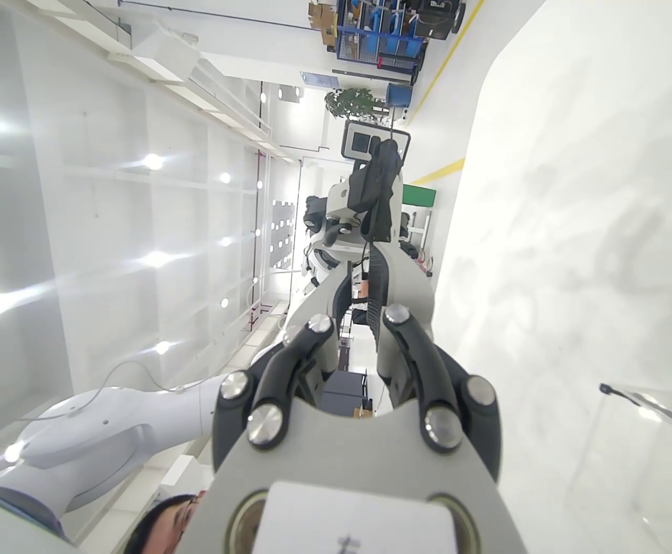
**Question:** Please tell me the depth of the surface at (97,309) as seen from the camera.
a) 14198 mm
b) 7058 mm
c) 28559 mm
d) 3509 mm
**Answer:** d

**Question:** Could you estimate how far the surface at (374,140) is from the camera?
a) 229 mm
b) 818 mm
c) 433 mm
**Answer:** a

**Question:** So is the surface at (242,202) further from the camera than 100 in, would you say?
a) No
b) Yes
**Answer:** b

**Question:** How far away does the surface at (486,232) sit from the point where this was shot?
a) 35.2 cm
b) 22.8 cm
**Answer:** a

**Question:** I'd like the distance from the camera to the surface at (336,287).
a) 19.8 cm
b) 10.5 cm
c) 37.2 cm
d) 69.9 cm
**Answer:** b

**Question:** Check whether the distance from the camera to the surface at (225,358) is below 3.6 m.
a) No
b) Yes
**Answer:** a

